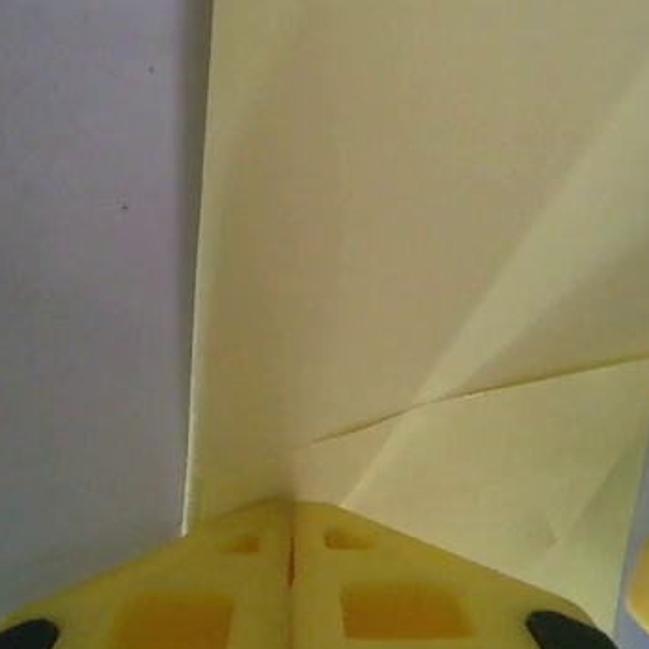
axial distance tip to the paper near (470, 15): 27 mm.
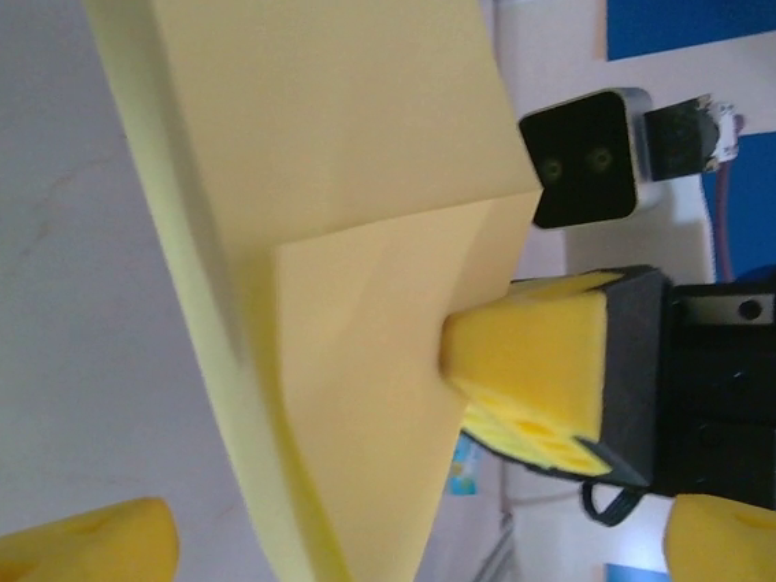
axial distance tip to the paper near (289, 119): 27 mm.
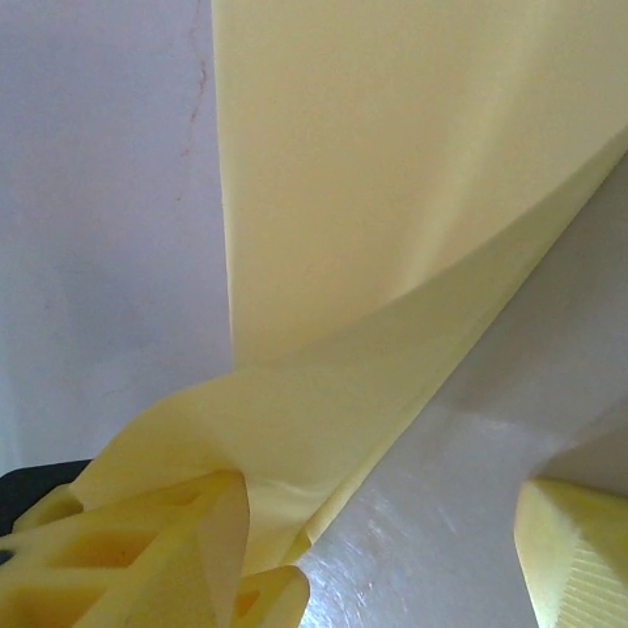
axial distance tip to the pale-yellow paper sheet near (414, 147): 19 mm.
